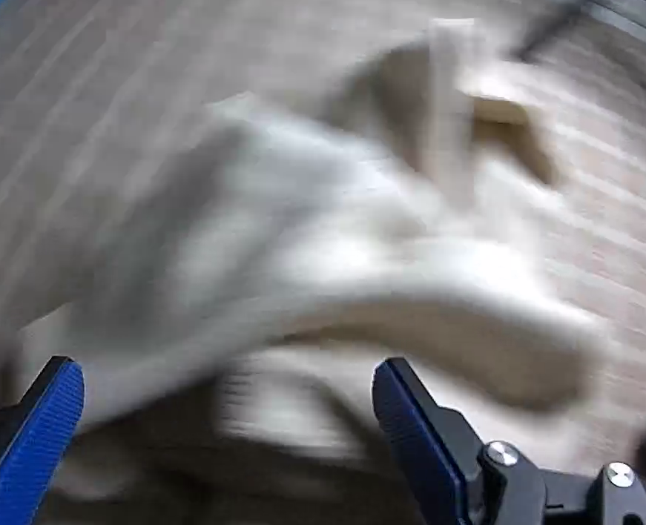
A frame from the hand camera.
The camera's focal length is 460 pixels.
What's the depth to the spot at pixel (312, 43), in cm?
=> 30.6 cm
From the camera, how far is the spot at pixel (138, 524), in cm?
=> 17.7 cm
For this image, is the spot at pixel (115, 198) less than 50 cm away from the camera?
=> yes
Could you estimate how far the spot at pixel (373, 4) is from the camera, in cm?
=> 33.1 cm
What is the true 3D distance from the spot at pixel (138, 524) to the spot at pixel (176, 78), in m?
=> 0.279 m
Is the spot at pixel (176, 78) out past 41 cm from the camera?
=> no
